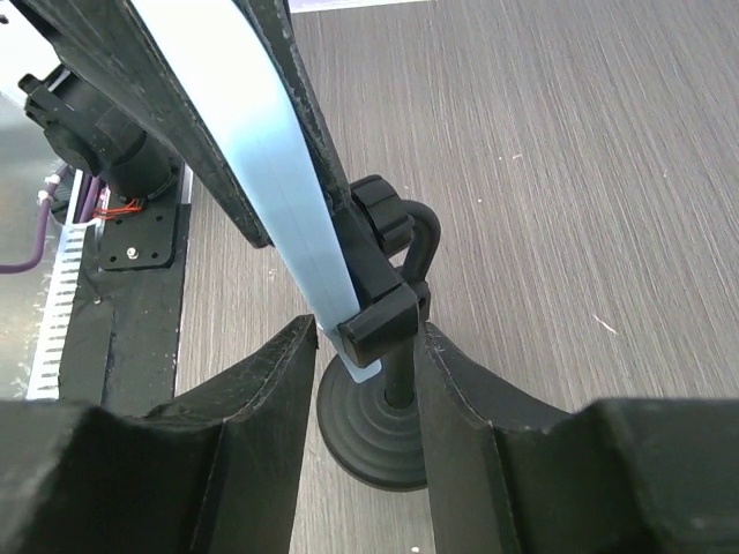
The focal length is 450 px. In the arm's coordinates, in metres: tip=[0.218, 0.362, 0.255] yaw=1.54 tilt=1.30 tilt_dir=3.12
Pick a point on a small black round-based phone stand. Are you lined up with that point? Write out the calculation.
Small black round-based phone stand: pixel (387, 433)
Spot straight below the gripper: (362, 331)
Error right in the image ≈ 0.011 m
Error up in the image ≈ -0.014 m
Image right, in the arm's axes = (cos(yaw), sin(yaw)) = (cos(1.54), sin(1.54)) = (0.031, 1.000)
Image up, in the arm's axes = (-sin(yaw), cos(yaw)) = (-1.000, 0.031)
Move = error right × image right + error up × image up = 0.011 × (0.031, 1.000) + (-0.014) × (-1.000, 0.031) = (0.014, 0.011) m
New position = tip + move = (0.218, 0.362) + (0.014, 0.011) = (0.232, 0.373) m
Length of the move = √(0.014² + 0.011²) = 0.018 m
Lined up (within 0.02 m)? 0.018 < 0.02, so yes
